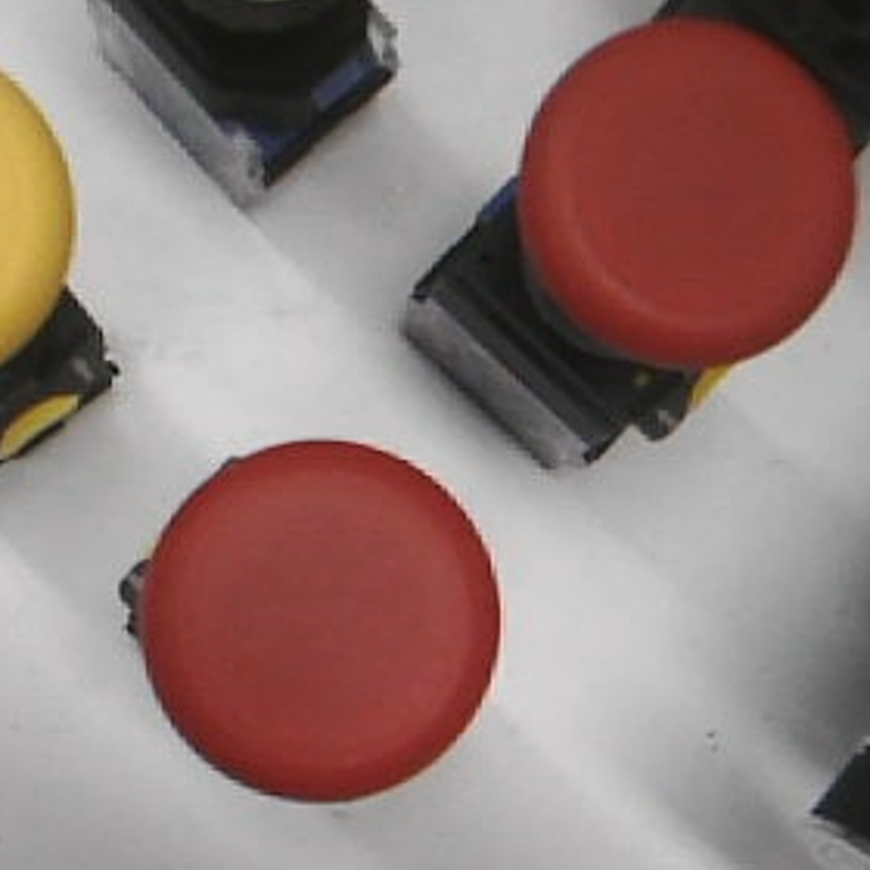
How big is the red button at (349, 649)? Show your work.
Real size: about 3.7 cm
Endpoints: (194, 494), (445, 745)
Apparent size = sqrt((445 - 194)^2 + (745 - 494)^2) = 355 px
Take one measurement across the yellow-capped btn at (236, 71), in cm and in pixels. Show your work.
Real size: about 4.2 cm
Endpoints: (116, 71), (396, 71)
Apparent size = 396 - 116 = 280 px
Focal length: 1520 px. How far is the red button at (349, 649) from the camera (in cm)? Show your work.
Distance = focal length * real size / apparent size = 1520 * 3.7 / 355 = 15.8 cm
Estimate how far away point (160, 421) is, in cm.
23.2
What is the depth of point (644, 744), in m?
0.238
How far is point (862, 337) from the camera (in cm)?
24.6
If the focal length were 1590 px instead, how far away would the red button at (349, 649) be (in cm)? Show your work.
Distance = focal length * real size / apparent size = 1590 * 3.7 / 355 = 16.6 cm
